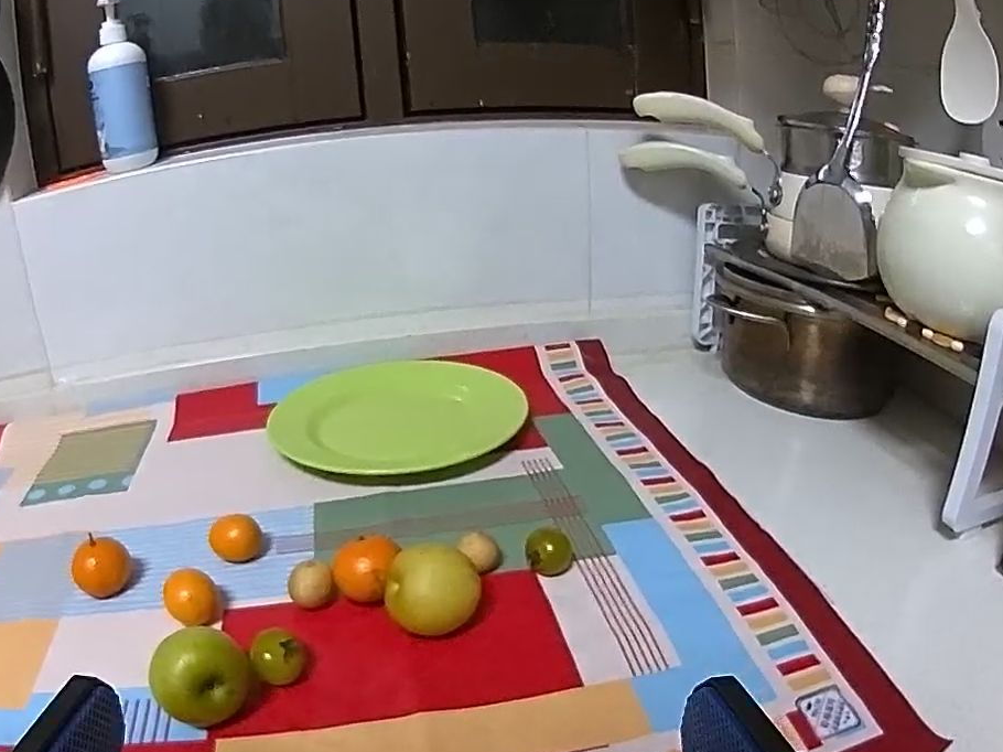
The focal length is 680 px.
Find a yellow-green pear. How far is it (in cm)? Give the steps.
Pixel: (434, 589)
Edges: (383, 591), (483, 591)
Size in pixels = 483 - 383 = 100 px
Actual size ≈ 5.3 cm
Distance from the camera = focal length × actual size / size in pixels = 680 × 5.3 / 100 = 36.0 cm
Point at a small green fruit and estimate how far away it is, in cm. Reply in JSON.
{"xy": [279, 657], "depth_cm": 32.8}
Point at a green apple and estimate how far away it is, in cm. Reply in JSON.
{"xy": [200, 673], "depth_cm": 29.7}
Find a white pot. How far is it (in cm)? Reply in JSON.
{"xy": [966, 247], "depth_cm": 31.8}
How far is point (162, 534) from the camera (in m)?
0.474
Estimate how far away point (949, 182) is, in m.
0.315
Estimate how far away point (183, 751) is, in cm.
30.1
